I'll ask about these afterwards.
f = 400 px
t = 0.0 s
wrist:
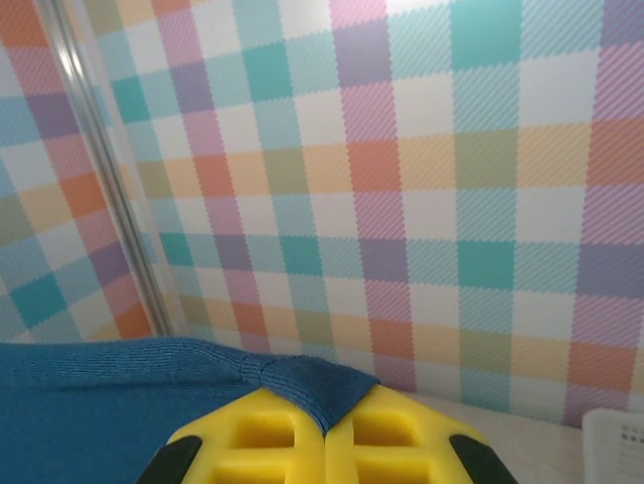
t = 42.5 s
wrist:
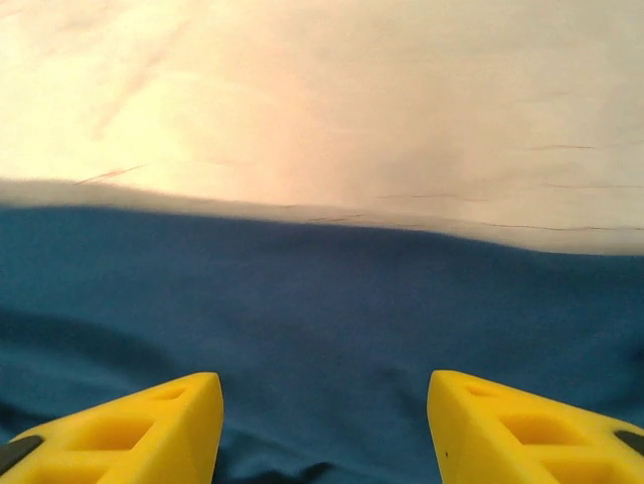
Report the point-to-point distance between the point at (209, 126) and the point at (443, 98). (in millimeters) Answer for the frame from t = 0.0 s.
Just about 446 mm.
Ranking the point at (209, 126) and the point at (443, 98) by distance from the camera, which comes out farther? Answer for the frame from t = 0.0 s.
That would be the point at (209, 126).
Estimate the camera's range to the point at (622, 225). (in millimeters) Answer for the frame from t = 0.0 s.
It's 549 mm away.
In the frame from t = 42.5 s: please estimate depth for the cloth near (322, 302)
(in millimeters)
Looks like 150 mm.
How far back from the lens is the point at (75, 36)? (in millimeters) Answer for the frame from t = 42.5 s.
Depth: 163 mm.
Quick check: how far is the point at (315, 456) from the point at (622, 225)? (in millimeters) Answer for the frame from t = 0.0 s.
Looks like 655 mm.
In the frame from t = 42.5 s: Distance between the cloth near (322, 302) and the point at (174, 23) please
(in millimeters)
Roughly 122 mm in a straight line.
